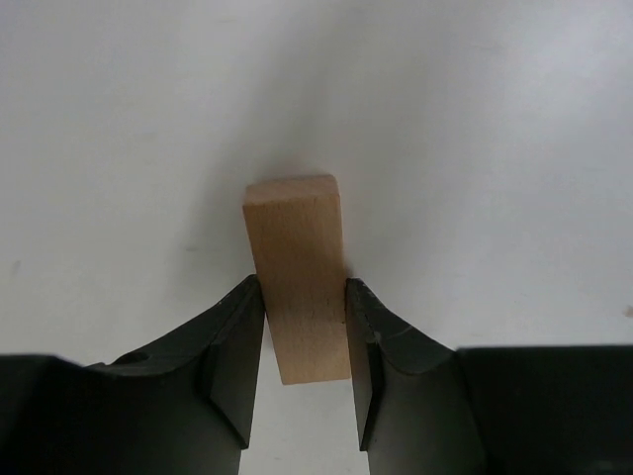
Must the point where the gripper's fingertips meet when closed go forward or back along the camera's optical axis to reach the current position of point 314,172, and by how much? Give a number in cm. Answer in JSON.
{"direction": "back", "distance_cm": 2.5}

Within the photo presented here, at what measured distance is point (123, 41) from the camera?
0.347 ft

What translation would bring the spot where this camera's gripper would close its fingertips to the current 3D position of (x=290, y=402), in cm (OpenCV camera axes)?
(-0.9, 6.8, 5.4)

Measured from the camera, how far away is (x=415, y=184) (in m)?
0.124

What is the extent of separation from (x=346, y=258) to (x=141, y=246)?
0.259 ft

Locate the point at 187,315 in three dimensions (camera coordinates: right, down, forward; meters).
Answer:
(-0.058, 0.032, 0.170)

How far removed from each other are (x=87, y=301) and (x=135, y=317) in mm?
21

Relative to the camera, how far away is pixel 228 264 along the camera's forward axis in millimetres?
151

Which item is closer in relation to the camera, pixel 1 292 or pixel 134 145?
pixel 134 145

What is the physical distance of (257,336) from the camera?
0.126m

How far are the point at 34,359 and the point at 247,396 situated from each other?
82 mm

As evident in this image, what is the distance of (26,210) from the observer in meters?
0.143

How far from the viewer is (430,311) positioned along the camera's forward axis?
0.514 feet

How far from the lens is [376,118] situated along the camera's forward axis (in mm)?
113

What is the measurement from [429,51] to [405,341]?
7.5 centimetres

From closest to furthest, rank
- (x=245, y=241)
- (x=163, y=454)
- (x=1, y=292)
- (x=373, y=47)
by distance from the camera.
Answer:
(x=163, y=454)
(x=373, y=47)
(x=245, y=241)
(x=1, y=292)

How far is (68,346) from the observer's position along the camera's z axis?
0.191 meters

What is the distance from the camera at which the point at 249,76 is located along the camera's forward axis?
4.28 inches

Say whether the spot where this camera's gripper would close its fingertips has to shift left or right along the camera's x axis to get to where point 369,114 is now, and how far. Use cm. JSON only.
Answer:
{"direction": "right", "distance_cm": 2.0}

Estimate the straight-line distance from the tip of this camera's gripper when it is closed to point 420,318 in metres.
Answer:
0.051

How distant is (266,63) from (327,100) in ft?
0.064

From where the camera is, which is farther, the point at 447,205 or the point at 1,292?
the point at 1,292

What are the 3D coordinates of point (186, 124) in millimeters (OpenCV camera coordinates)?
(-41, -37, 119)

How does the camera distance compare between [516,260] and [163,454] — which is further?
[516,260]

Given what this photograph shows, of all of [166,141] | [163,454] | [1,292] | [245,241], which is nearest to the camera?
[163,454]

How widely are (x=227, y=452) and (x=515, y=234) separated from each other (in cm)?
11.1

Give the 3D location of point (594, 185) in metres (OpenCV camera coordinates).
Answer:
(0.086, -0.018, 0.119)
